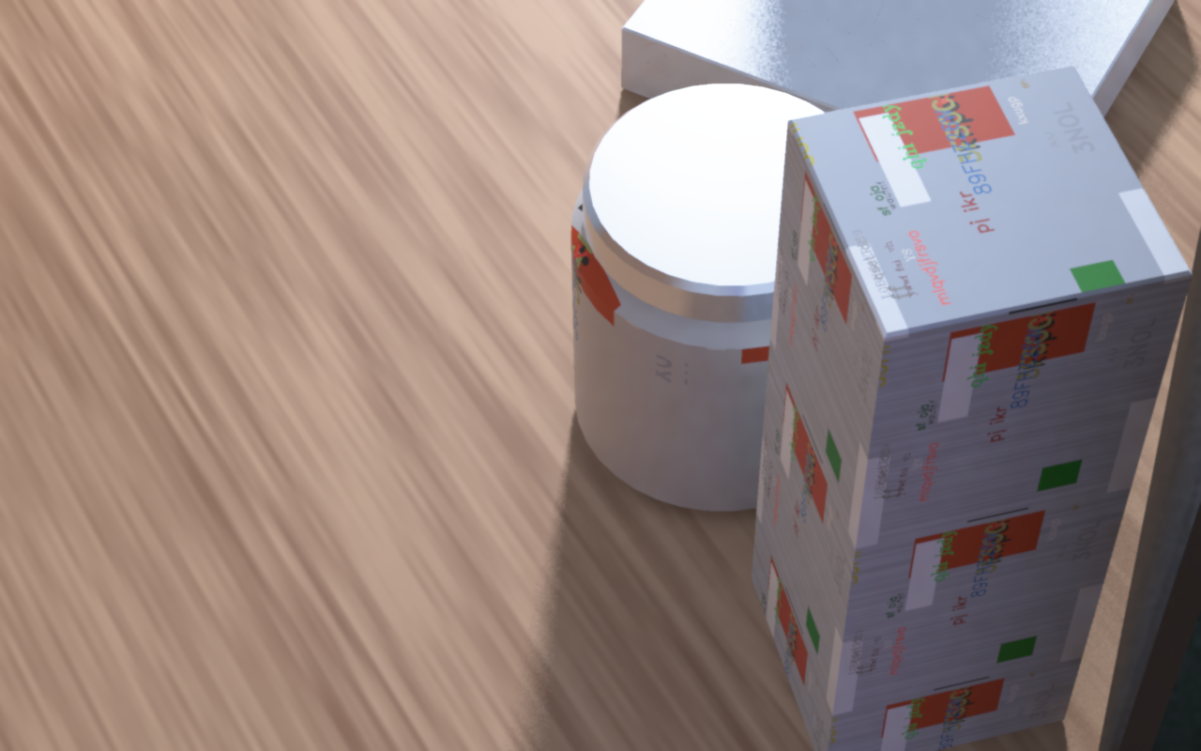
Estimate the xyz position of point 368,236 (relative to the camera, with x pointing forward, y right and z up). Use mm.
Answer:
(772, -78, 47)

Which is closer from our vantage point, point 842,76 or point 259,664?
point 259,664

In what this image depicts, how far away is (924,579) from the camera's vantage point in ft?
1.89

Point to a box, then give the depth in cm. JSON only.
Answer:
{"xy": [953, 406], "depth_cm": 52.1}

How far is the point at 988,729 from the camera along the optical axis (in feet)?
2.11

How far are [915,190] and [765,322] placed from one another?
11.8 cm

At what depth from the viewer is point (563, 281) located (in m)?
0.76

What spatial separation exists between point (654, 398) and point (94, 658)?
17.9cm

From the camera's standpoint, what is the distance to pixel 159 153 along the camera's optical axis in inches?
31.40

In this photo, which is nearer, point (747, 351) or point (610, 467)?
point (747, 351)

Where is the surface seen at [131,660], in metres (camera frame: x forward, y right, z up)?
(0.667, -0.136, -0.082)

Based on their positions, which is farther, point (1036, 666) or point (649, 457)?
point (649, 457)

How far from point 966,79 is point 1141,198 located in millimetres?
264

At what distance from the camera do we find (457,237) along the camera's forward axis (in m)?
0.77

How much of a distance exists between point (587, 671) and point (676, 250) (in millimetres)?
126

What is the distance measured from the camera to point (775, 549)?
0.64 meters

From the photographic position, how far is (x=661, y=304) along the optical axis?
2.073 ft

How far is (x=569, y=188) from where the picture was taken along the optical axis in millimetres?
786
